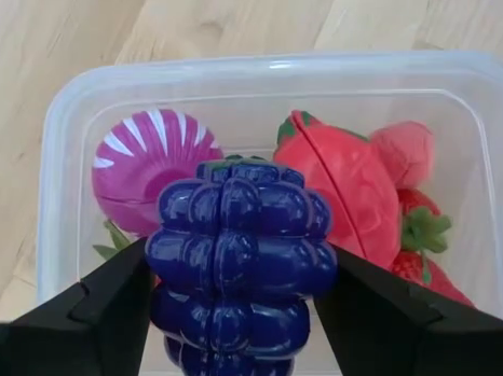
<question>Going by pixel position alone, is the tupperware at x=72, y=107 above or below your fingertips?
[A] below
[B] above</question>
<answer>B</answer>
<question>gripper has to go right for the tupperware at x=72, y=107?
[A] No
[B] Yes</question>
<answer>A</answer>
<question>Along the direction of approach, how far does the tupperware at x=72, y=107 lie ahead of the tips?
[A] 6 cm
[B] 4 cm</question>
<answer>B</answer>
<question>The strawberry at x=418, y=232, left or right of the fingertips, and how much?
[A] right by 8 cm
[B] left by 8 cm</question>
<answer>A</answer>
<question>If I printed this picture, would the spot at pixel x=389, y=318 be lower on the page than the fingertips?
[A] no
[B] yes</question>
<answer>B</answer>
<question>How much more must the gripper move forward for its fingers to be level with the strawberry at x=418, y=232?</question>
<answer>3 cm.</answer>
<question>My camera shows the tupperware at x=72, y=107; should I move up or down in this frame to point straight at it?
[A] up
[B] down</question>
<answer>A</answer>
